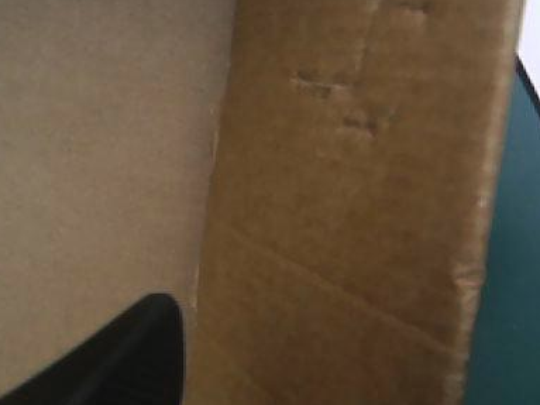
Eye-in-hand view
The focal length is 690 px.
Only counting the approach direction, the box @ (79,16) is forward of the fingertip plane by 116 mm.
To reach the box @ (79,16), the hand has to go left.
